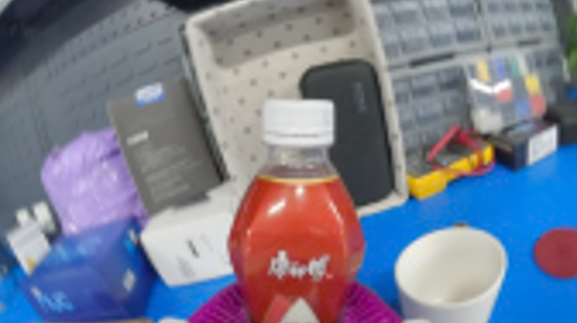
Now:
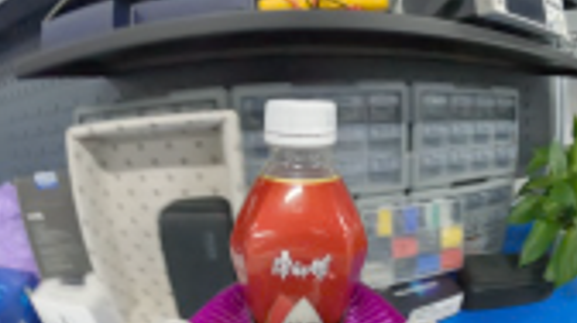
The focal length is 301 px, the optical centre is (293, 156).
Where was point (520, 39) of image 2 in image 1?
out of view
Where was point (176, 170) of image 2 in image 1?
[300, 47]
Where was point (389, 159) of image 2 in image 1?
[469, 22]
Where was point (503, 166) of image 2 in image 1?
[547, 31]
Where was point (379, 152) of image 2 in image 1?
[459, 17]
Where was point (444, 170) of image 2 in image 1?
[508, 32]
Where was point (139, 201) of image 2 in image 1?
[263, 89]
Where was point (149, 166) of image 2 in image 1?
[270, 51]
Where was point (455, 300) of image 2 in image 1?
[553, 134]
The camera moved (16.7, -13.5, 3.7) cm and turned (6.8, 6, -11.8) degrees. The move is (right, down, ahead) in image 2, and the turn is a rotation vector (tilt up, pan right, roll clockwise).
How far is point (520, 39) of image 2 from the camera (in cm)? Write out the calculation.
Same point in image 1: out of view, so can't triangulate
Depth by eye ≈ 31.5 cm
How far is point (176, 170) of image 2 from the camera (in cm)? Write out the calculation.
Same point in image 1: (300, 47)
Lens distortion: too large to triangulate
Depth by eye ≈ 42.8 cm
